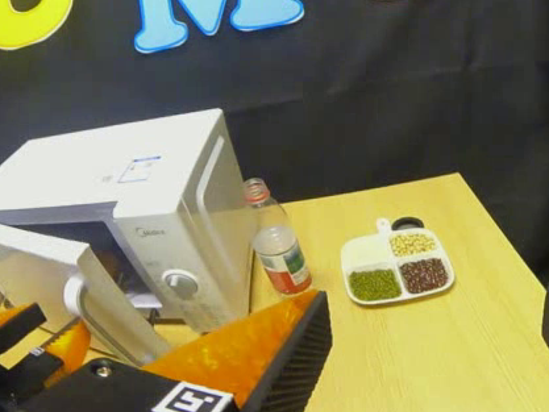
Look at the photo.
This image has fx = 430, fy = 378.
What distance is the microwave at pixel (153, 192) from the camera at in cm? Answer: 46.2 cm
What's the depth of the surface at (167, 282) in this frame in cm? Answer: 49.5 cm
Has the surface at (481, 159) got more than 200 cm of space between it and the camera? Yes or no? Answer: No
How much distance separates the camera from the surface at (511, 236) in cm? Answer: 95.3 cm
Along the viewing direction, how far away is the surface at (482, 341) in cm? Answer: 43.9 cm
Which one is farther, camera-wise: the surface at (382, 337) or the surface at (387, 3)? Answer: The surface at (387, 3)
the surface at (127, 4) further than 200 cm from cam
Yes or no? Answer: No
